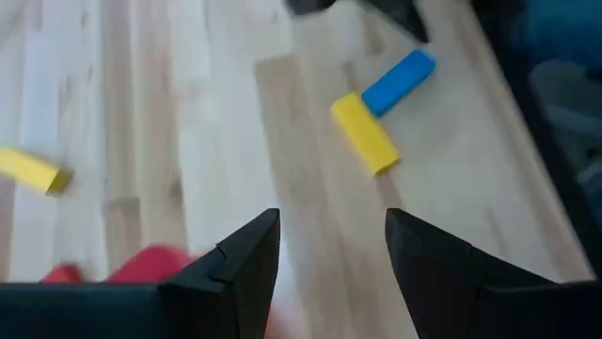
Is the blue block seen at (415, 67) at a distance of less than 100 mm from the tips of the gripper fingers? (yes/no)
No
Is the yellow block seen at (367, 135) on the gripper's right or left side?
right
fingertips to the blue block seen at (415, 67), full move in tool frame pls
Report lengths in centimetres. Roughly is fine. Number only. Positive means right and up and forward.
(9, 5, 20)
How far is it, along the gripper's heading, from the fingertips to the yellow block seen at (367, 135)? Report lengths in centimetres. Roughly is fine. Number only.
17
